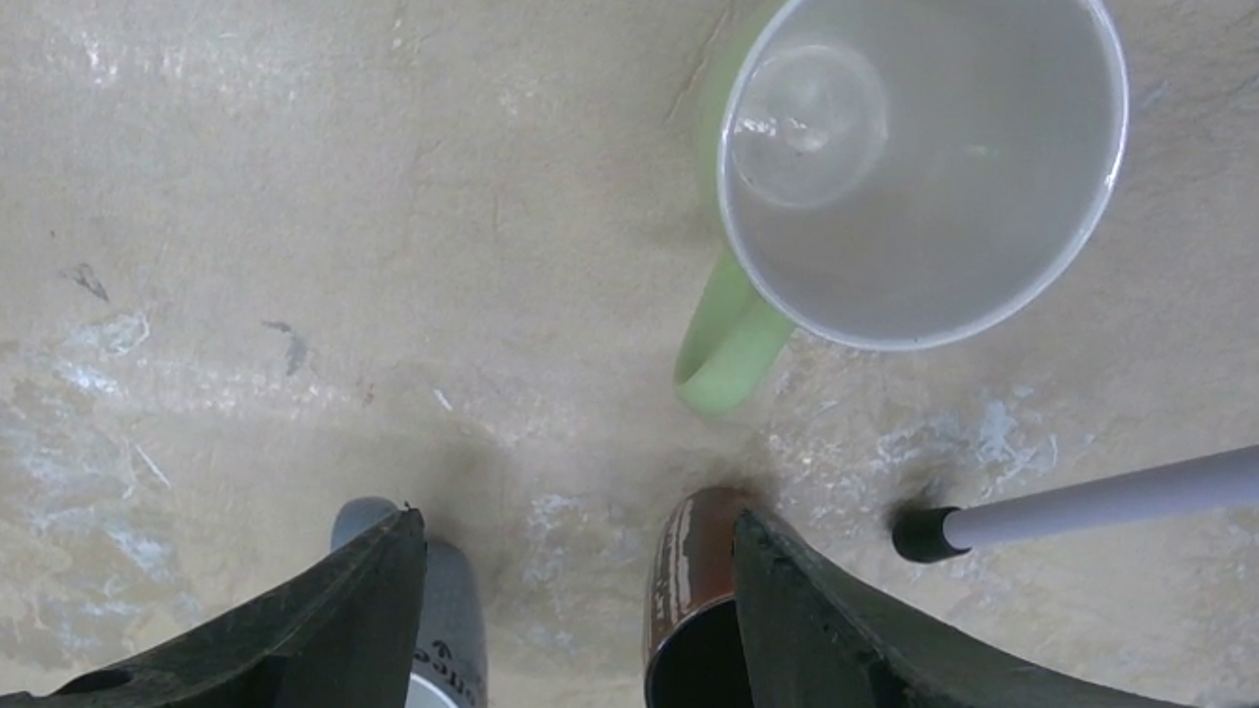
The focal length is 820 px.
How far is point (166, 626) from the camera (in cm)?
33.3
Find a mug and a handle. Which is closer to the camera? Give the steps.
Mug: pixel (915, 104), depth ~ 24.3 cm
Handle: pixel (736, 336), depth ~ 19.0 cm
Compare the depths: 19.0 < 24.3
Answer: handle
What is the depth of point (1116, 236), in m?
0.268
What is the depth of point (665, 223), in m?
0.268
